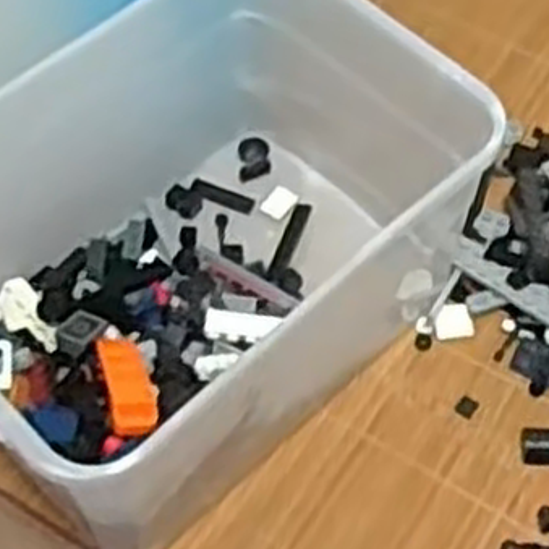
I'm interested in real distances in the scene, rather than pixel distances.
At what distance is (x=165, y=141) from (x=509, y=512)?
225 millimetres

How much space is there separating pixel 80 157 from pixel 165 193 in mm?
60

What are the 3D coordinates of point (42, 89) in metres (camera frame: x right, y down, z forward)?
(-0.091, -0.073, 0.471)

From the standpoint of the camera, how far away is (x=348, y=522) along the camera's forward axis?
48.4 centimetres

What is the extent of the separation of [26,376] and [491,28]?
304 mm

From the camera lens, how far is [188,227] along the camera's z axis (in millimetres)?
560

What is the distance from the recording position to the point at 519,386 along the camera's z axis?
511 millimetres

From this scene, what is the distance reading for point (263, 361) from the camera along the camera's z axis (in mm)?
403

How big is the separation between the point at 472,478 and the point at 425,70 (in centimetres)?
16.7

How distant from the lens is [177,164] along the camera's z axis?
56.9cm

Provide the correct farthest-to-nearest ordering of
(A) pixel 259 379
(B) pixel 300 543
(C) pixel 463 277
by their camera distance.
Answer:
(C) pixel 463 277, (B) pixel 300 543, (A) pixel 259 379

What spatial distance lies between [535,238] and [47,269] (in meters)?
0.218

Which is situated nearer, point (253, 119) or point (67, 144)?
point (67, 144)

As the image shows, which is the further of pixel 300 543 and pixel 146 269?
pixel 146 269

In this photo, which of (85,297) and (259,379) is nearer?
(259,379)

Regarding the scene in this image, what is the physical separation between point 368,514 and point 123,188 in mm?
185

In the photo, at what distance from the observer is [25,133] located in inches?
18.82

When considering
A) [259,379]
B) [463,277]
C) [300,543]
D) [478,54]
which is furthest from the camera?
[478,54]

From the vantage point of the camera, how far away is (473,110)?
45.0 cm

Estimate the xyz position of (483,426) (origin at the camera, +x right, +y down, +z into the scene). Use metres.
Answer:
(0.088, 0.064, 0.502)

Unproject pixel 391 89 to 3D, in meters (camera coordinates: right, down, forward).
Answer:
(0.047, -0.075, 0.482)

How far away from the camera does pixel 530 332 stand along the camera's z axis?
521 mm

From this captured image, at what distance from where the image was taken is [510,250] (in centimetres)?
53.8
